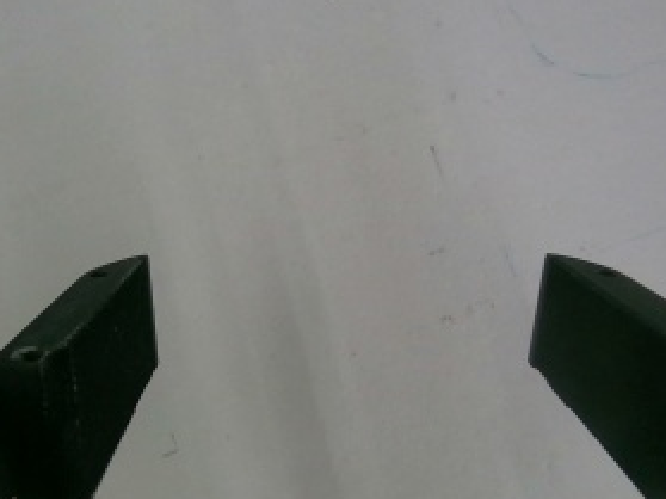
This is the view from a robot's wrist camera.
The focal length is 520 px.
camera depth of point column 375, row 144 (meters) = 0.223
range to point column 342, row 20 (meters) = 0.234
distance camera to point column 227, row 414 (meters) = 0.192
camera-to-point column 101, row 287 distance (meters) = 0.084
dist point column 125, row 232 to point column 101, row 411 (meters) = 0.138
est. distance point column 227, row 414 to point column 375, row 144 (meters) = 0.125
